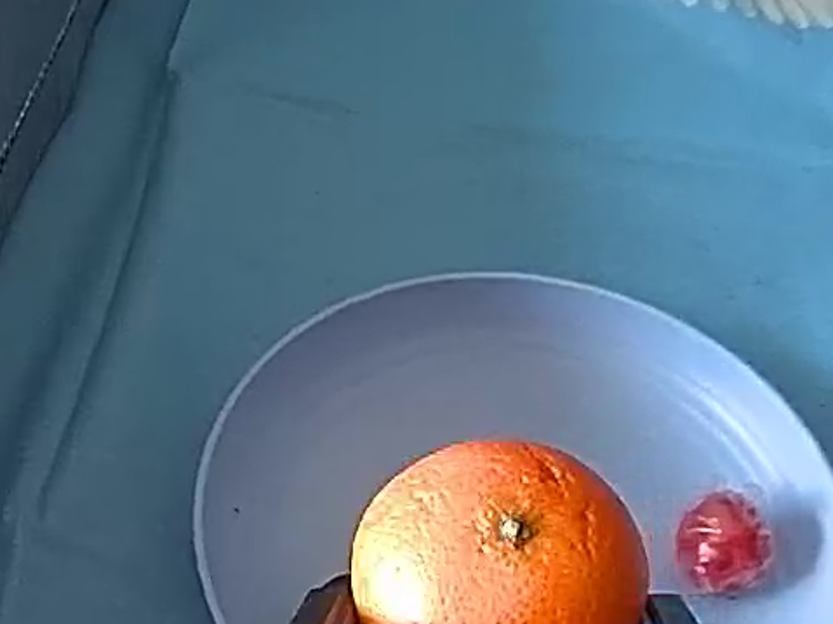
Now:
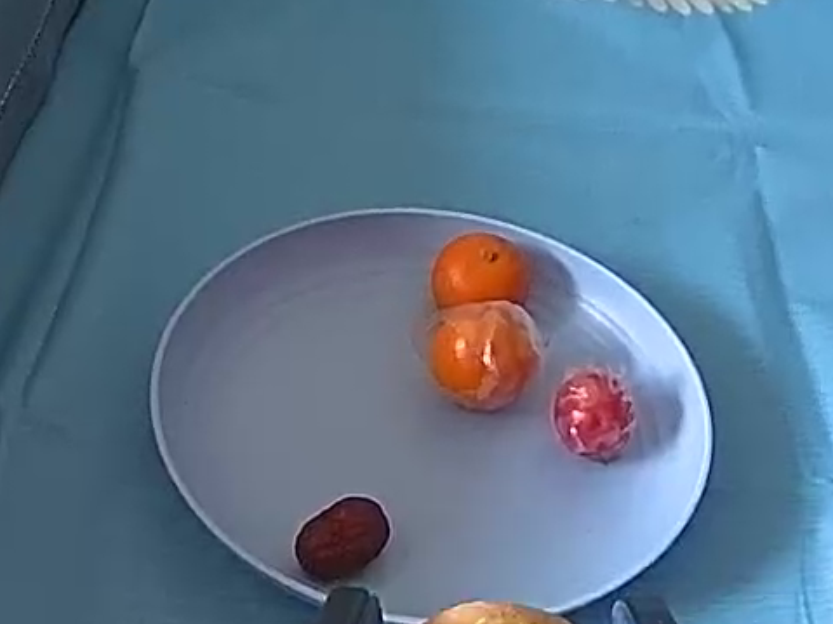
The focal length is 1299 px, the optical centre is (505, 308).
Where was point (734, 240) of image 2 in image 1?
out of view
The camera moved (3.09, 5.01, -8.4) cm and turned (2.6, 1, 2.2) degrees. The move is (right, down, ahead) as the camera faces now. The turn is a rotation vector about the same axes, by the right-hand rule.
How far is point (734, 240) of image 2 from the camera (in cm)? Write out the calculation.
Same point in image 1: out of view, so can't triangulate
Estimated depth ≈ 59.0 cm
